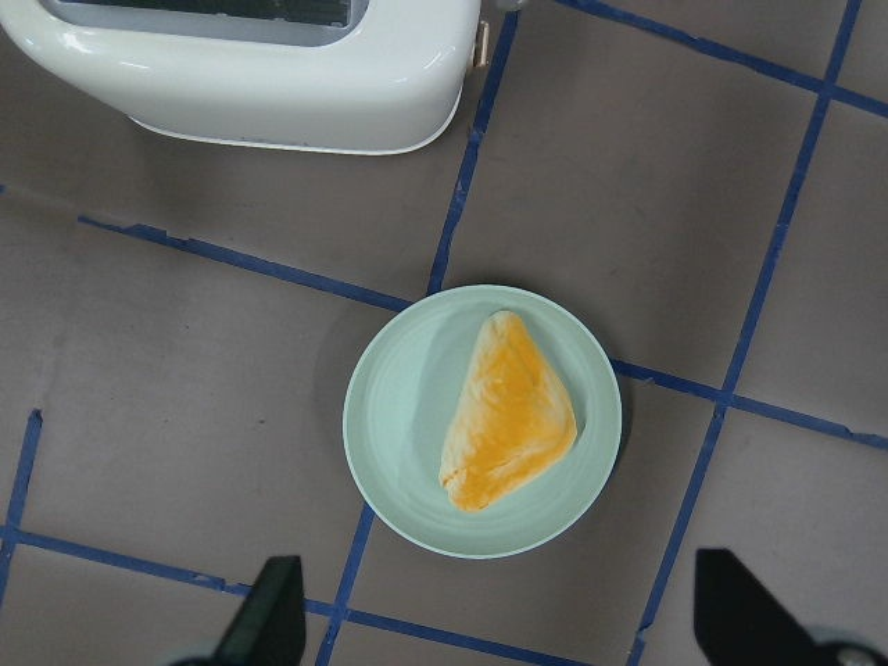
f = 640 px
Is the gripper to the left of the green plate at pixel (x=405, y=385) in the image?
no
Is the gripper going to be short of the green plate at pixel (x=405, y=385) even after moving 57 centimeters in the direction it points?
no
